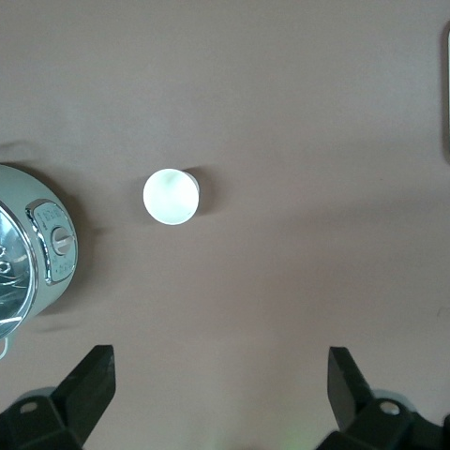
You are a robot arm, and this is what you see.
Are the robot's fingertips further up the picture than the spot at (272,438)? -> yes
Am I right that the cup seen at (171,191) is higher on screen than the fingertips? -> yes
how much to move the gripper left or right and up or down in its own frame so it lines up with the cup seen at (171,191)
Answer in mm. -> 92 to the left, 84 up
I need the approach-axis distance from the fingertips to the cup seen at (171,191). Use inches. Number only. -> 13.9
